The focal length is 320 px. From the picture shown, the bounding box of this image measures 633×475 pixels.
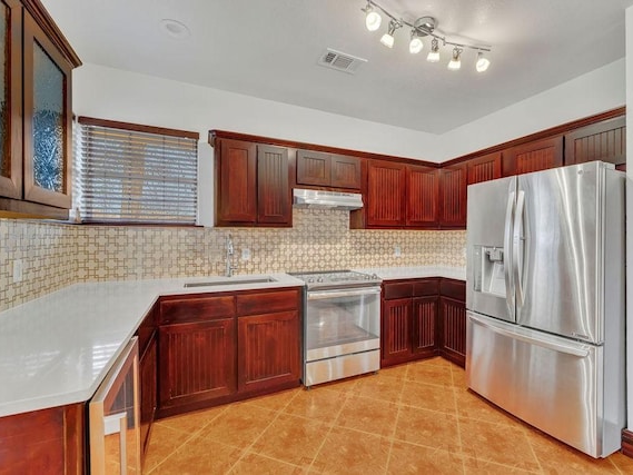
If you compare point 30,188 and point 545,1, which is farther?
point 545,1

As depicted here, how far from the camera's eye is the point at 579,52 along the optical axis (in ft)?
7.42

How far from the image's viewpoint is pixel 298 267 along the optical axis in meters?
3.31

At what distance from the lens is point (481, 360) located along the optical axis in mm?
2496

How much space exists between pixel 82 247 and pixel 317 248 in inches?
80.6

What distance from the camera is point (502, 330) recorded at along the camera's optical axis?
90.0 inches

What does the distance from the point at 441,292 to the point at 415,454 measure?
173 centimetres

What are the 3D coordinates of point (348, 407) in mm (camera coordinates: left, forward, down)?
(-252, 2424, 1312)

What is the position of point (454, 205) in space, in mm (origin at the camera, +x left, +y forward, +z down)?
(-1529, 3437, -356)

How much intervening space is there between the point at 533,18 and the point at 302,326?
2.72 m

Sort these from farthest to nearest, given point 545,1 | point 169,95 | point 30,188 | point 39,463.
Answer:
point 169,95 → point 545,1 → point 30,188 → point 39,463

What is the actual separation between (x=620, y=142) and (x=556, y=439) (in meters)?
2.04

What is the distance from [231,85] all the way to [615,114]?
118 inches

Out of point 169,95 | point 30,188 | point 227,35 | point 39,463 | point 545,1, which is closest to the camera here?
point 39,463

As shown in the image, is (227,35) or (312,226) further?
(312,226)

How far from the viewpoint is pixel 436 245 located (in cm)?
405

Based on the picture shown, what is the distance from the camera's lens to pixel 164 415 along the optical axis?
229 centimetres

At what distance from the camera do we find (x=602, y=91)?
8.03 feet

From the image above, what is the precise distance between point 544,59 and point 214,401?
3.64 m

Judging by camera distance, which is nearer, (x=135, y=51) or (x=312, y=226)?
(x=135, y=51)

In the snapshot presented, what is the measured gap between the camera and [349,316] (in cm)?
290

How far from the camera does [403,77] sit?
268 cm

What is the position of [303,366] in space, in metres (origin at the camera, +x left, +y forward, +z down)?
(0.11, 2.71, 1.11)
